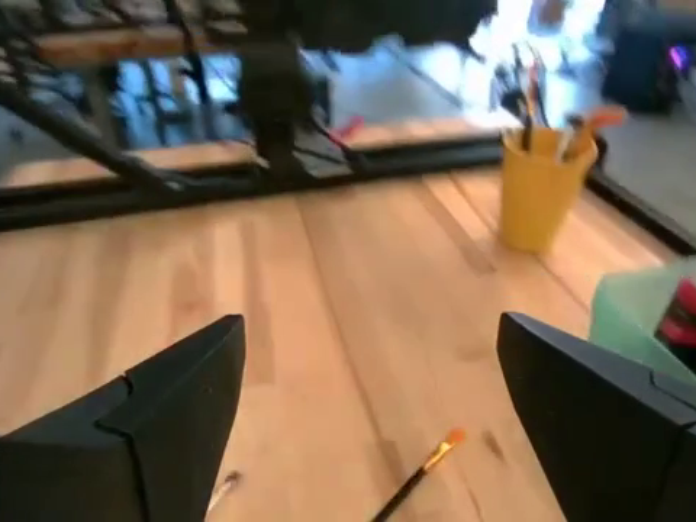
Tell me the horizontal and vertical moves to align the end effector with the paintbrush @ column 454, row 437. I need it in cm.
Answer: right by 6.7 and down by 16.5
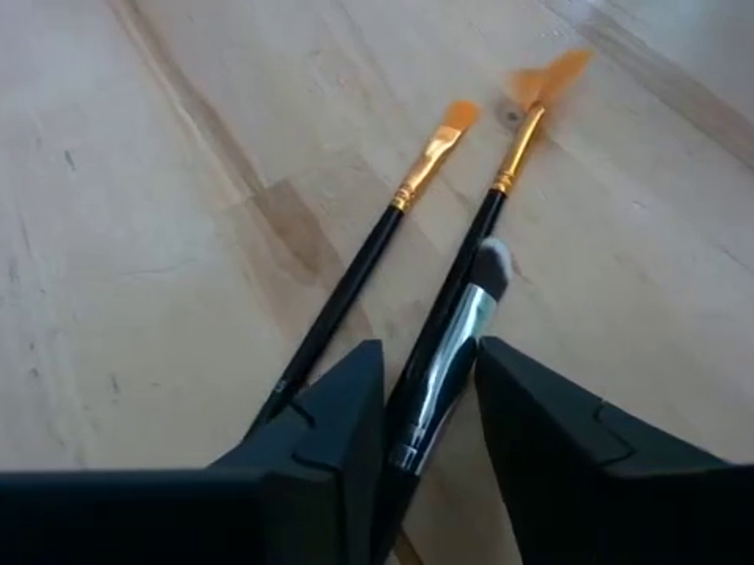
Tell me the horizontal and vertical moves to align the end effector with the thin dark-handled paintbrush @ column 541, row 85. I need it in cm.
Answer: right by 3.1 and up by 5.6
